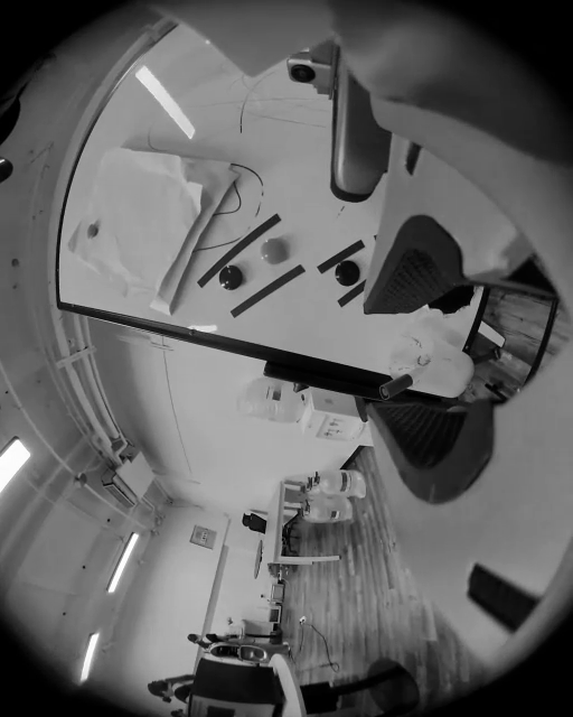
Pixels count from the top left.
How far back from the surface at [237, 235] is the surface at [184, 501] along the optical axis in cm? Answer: Around 276.9 centimeters
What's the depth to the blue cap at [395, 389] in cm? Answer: Around 16.3 centimeters
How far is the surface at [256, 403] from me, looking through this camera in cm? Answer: Around 119.0 centimeters
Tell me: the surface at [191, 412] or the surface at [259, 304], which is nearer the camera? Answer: The surface at [259, 304]
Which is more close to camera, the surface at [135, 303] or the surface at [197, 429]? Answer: The surface at [135, 303]
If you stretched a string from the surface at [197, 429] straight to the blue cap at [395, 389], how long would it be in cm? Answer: Around 205.2 centimeters
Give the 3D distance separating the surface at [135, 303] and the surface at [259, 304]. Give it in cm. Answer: Around 17.8 centimeters
